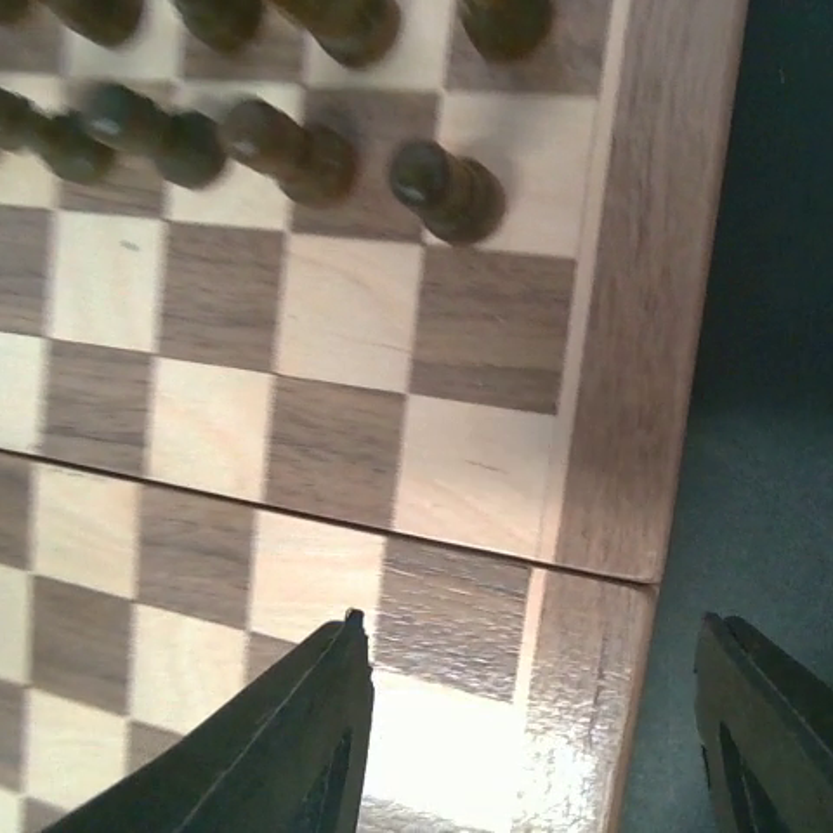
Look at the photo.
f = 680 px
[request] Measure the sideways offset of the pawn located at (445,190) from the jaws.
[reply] 1.5 centimeters left
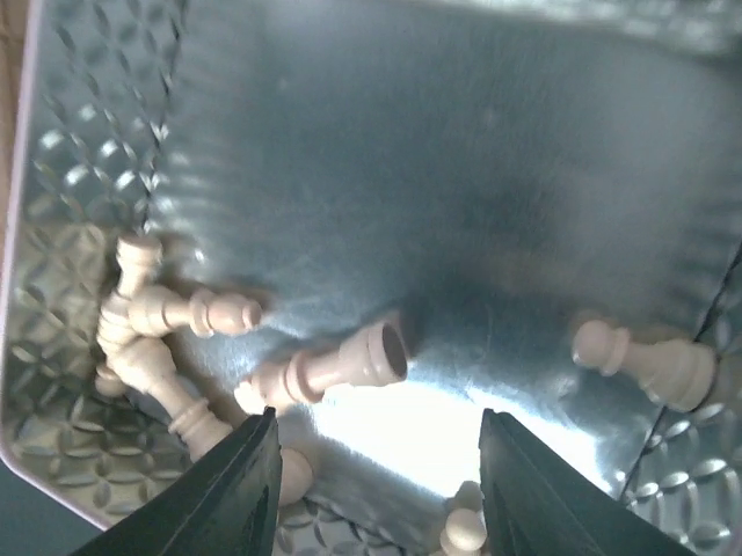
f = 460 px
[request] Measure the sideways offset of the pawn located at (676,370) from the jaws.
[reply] 6.7 centimeters right
